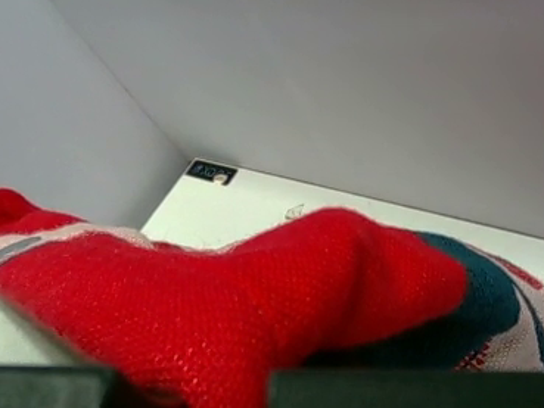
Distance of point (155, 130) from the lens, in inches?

39.1

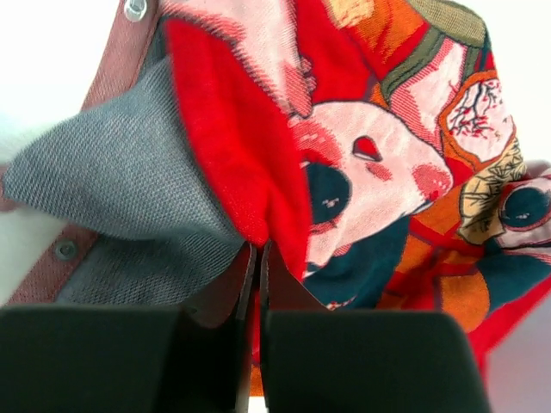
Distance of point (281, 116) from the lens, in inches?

6.6

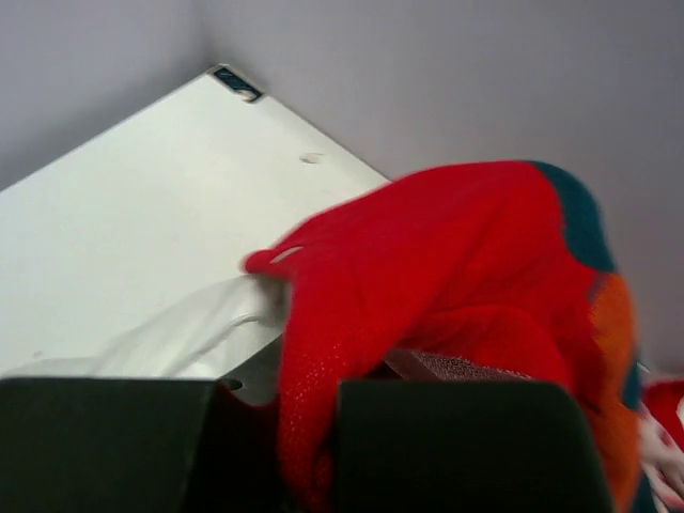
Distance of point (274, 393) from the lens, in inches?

2.7

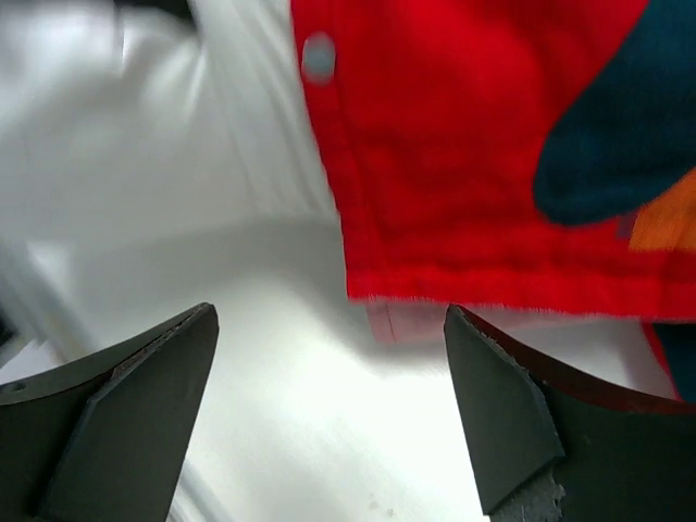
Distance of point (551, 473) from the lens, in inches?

2.9

